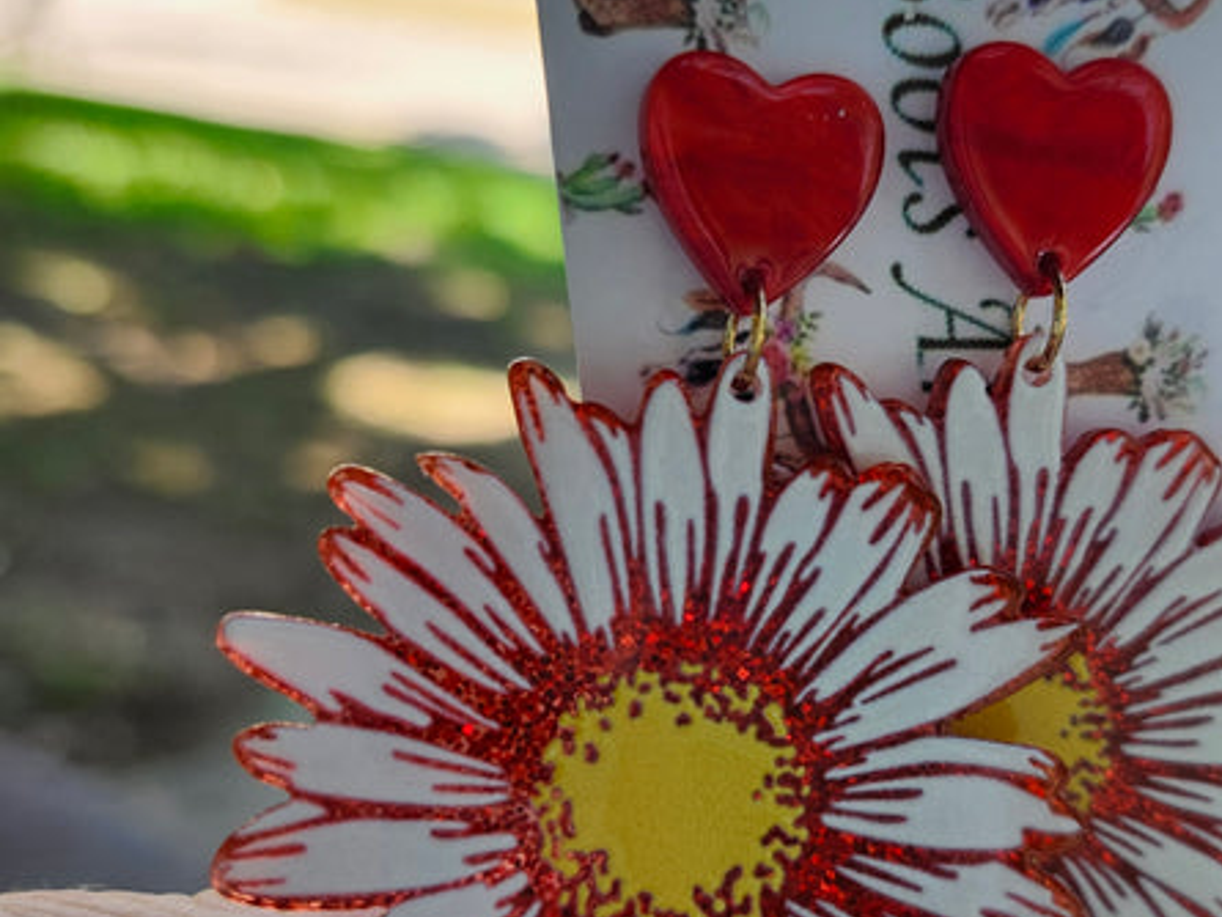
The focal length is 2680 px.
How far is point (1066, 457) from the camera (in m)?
0.17
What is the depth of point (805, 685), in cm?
16.3
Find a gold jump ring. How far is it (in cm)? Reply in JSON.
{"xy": [1058, 317], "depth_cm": 16.7}
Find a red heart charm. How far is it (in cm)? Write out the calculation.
Location: (756, 168)
Endpoints: (665, 64), (830, 251)
Size in the image = √((830 - 665)² + (251 - 64)²) = 249 px
True size ≈ 1.5 cm
Depth = focal length · true size / size in the image = 2680 · 1.5 / 249 = 16.1 cm
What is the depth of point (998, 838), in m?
0.16
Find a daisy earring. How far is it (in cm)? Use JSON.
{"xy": [652, 781], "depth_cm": 16.2}
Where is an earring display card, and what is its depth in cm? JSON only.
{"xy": [1146, 361], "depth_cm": 17.3}
